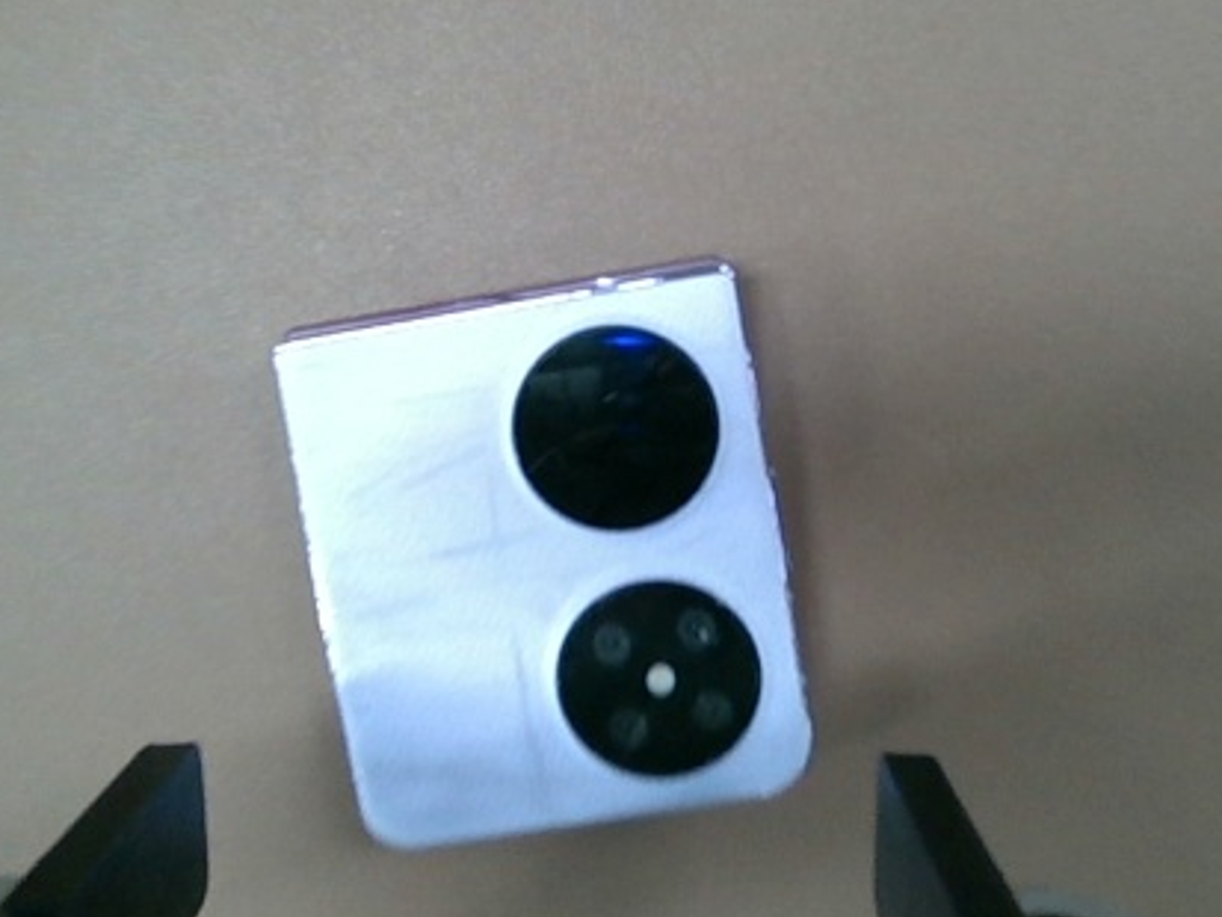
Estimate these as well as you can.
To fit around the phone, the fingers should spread 0.073 metres.
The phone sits 0.178 metres from the camera.
